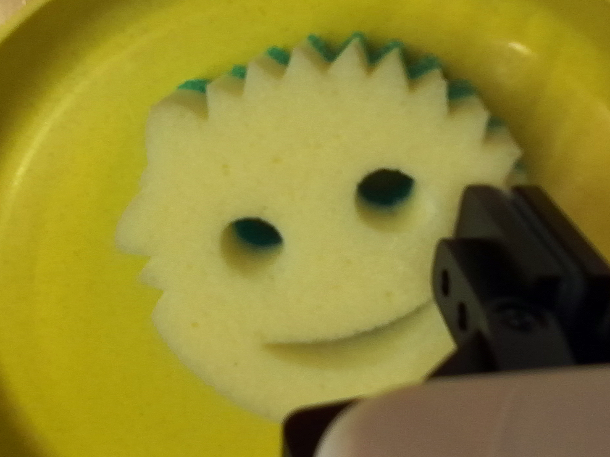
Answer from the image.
Tell me how far into the scene the green underside at (359, 45) sits, measured from the camera. I need it in centimetres.
Approx. 15.1 cm

How far back from the lens is the point at (149, 59) in centimetres?
Approx. 18.0 cm

Checking: how far is the point at (541, 58) from my camera right now in centimetres?
Approx. 18.0 cm

I want to know how far the point at (434, 114) is from the camera. I need it in centimetres.
Approx. 15.2 cm

From the camera's point of view, which is nearer: the point at (570, 439) or the point at (23, 207)?
The point at (570, 439)

At what distance from the camera does the point at (35, 304) appear in centimetres?
Approx. 21.1 cm

